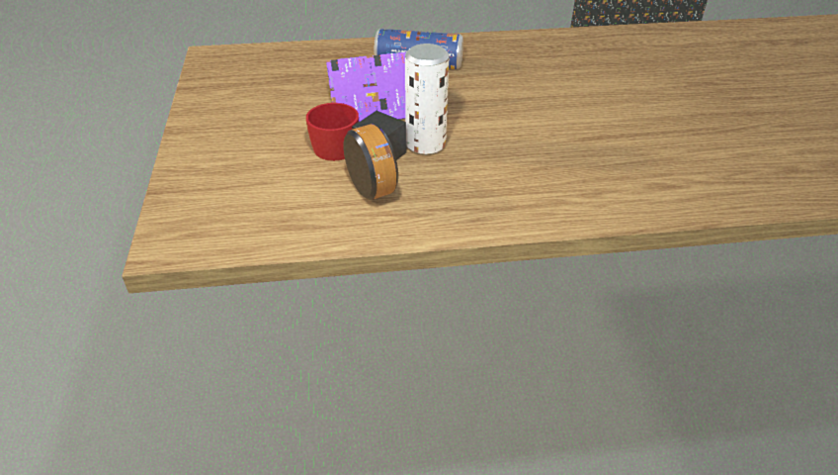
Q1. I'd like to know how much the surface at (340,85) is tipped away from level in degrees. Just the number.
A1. 55

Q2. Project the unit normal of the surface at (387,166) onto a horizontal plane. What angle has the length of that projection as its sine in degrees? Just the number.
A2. 67

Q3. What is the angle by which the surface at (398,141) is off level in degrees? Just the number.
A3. 90

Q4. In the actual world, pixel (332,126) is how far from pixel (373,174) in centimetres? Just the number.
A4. 17.7

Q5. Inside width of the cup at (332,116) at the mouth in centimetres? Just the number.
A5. 6.2

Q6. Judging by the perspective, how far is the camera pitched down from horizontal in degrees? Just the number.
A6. 42

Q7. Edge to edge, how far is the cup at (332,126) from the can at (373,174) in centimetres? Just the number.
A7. 2.9

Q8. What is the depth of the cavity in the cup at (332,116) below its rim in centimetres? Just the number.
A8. 4.6

